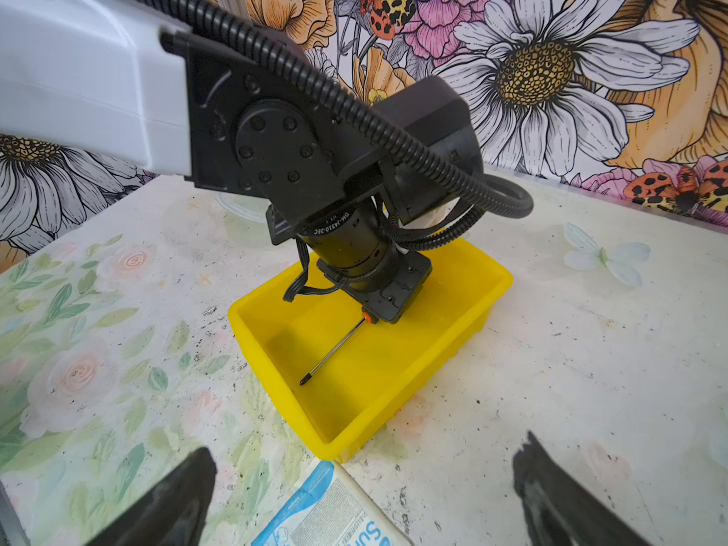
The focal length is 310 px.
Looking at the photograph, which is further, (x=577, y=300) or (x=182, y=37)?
(x=577, y=300)

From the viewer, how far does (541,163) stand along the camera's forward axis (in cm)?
53.1

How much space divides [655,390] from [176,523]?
40.6 cm

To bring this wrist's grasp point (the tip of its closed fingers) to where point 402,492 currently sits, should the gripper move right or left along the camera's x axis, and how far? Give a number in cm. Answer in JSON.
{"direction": "right", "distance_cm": 3.5}

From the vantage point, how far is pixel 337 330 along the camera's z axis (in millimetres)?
366

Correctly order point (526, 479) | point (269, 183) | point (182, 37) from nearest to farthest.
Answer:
point (526, 479)
point (182, 37)
point (269, 183)

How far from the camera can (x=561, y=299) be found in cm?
36.8

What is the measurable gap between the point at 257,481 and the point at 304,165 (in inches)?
10.78

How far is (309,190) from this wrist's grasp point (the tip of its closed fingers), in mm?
116

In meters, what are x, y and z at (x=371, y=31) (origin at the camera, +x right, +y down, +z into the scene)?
(0.014, -0.405, 0.568)

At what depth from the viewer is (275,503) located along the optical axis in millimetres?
265

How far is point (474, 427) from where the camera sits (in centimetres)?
28.9

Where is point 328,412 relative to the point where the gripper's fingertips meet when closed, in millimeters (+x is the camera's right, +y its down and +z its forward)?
(-35, 79, 213)

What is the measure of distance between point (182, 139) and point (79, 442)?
0.369m

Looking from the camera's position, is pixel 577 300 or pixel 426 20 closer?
pixel 577 300

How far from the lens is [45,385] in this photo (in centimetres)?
36.2

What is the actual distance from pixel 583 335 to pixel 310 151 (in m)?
0.354

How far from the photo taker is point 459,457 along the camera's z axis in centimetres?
27.4

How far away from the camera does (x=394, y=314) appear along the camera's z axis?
0.893ft

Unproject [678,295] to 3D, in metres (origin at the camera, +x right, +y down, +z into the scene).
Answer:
(0.372, 0.025, 0.357)

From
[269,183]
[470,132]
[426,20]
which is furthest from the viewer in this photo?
[426,20]

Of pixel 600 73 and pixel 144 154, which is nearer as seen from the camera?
pixel 144 154

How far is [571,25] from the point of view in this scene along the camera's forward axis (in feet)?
1.334

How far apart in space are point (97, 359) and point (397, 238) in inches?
16.21

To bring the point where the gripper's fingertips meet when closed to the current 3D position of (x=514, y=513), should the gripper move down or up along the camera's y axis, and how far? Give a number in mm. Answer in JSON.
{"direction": "down", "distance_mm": 133}

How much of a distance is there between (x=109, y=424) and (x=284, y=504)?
0.220 meters

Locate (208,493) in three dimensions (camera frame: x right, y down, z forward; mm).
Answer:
(-46, 60, 86)
